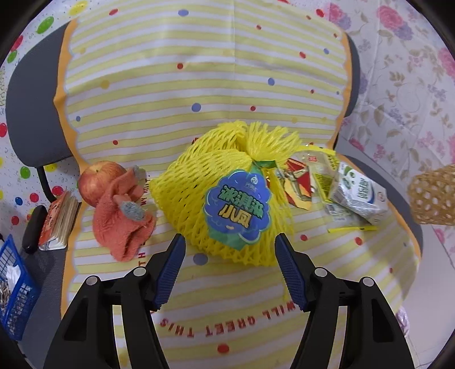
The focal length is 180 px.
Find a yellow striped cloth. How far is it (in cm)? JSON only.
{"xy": [150, 75], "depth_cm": 18.2}
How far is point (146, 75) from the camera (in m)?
0.179
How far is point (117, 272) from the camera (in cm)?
15.9
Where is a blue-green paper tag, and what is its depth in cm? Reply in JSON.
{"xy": [236, 208], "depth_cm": 14.4}
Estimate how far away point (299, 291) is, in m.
0.069
